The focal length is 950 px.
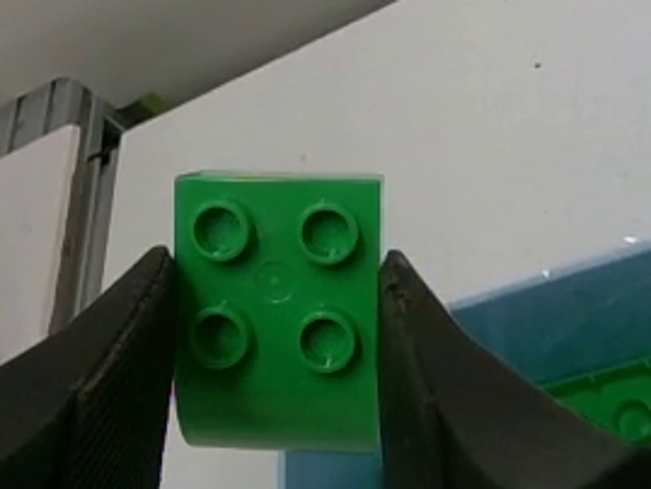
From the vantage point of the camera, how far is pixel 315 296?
0.469 ft

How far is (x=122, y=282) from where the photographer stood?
13.1cm

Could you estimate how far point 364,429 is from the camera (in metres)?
0.147

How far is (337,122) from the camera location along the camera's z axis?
0.403 m

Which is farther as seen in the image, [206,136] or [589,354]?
[206,136]

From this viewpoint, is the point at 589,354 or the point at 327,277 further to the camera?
the point at 589,354

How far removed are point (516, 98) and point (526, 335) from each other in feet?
0.424

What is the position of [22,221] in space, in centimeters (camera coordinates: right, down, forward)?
(-16.0, -1.3, 49.9)

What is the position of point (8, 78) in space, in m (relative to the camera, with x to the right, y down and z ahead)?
(-0.185, -0.097, 0.546)

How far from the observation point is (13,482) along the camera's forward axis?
0.231 ft

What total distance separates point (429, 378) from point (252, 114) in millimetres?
354

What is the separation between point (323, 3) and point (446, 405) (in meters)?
0.428

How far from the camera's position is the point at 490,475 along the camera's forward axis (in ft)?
0.219

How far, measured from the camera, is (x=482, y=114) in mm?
359

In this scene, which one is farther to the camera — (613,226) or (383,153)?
(383,153)

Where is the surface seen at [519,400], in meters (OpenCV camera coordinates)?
(0.018, 0.015, 0.091)

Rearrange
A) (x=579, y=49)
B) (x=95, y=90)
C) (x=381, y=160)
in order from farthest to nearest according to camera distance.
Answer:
(x=95, y=90) > (x=381, y=160) > (x=579, y=49)

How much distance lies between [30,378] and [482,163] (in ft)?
0.893

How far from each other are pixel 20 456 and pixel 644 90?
290 millimetres

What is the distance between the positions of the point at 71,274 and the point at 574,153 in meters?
0.257

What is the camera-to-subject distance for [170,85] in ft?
1.808

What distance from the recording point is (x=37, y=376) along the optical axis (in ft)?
0.315

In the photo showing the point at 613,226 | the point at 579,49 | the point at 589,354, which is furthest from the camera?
the point at 579,49
